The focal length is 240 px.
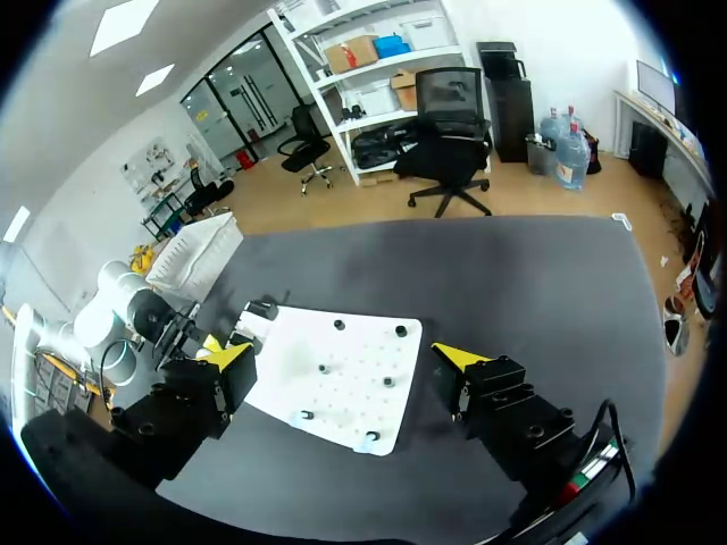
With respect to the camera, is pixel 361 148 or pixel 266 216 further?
pixel 266 216

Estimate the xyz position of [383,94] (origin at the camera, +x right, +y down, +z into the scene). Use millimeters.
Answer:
(232, -1181, 1358)

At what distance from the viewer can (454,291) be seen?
27.9 cm

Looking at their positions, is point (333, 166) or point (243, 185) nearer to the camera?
point (333, 166)

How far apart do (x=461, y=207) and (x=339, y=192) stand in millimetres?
1115

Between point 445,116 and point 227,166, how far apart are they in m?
4.579

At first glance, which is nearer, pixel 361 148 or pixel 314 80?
pixel 314 80

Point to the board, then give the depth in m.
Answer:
(341, 380), 0.254 m

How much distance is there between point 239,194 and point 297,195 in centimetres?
152.1

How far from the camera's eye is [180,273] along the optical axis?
0.657 meters

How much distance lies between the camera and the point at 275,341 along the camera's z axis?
32.5cm

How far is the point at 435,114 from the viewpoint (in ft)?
4.063

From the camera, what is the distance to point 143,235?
2.918 m

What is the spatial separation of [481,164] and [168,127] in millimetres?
5144

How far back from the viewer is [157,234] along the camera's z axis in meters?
2.742

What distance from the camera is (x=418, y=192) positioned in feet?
5.139

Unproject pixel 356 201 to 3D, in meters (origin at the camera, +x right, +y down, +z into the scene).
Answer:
(0.049, -0.508, 1.897)

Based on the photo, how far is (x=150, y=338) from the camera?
25.0 cm
